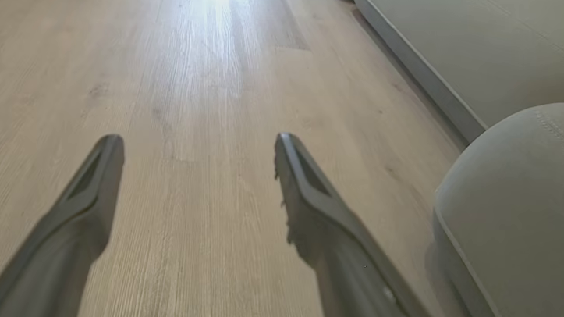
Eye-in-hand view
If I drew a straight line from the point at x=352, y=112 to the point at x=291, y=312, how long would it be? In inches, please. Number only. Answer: 24.4
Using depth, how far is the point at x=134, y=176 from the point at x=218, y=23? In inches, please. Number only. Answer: 32.2
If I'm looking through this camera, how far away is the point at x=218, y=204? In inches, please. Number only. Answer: 29.5
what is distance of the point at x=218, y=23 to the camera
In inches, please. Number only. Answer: 53.3
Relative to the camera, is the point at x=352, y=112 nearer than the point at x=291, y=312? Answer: no
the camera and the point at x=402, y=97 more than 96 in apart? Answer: no
